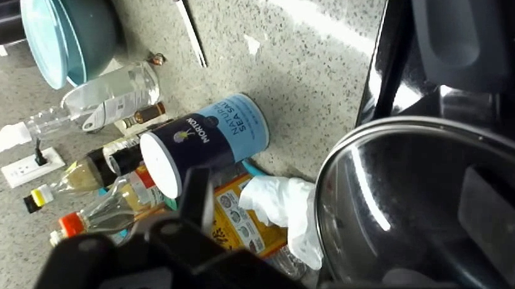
Input: For a two-finger grasp, how wide is the blue Morton sea salt canister located at (217, 135)? Use centimetres.
Output: Roughly 7.5 cm.
